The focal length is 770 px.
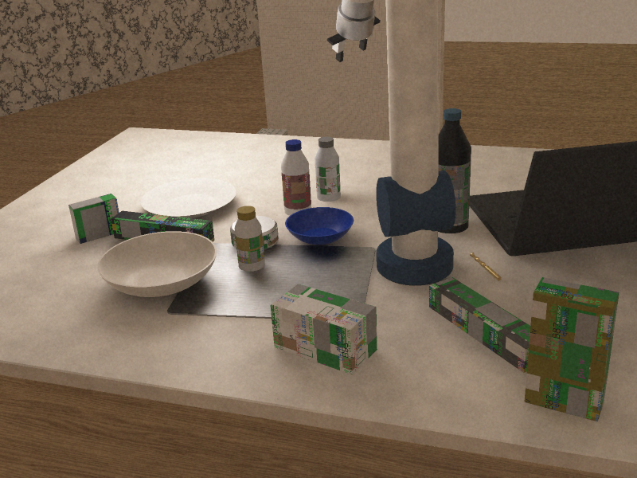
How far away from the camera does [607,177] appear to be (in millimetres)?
1199

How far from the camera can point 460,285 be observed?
1.152 metres

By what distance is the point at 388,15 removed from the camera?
43.78 inches

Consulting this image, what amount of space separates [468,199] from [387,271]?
0.243 metres

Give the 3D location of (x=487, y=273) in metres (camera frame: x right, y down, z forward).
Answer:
(0.275, 0.056, 1.258)

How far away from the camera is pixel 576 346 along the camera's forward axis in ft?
2.939

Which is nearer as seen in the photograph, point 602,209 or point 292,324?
point 292,324

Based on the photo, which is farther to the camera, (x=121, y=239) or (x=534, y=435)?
(x=121, y=239)

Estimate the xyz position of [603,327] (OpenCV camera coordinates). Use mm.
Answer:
(320, 100, 870)

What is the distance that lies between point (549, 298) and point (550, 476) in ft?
3.042

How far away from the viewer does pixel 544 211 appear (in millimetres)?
1235

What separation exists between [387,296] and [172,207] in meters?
0.552

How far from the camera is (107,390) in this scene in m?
1.069

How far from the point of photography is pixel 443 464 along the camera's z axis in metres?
1.715

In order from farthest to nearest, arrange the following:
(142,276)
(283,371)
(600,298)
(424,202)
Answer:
(142,276)
(424,202)
(283,371)
(600,298)

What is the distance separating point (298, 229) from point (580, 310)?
25.17 inches

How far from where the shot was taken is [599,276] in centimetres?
123.0

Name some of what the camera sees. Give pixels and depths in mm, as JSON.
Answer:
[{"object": "box", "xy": [482, 320], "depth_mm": 1065}, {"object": "bottle", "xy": [327, 170], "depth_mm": 1521}, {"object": "plate", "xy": [188, 197], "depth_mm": 1595}]
